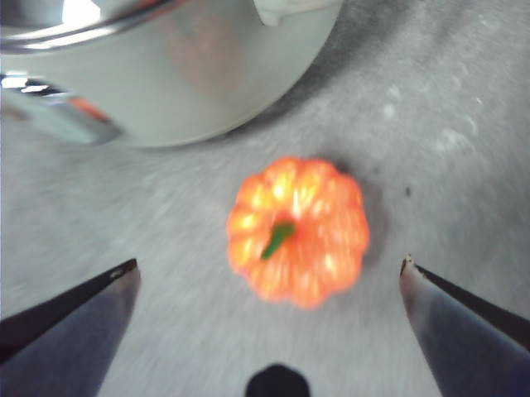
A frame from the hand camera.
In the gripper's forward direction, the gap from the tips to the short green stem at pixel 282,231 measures 6 cm.
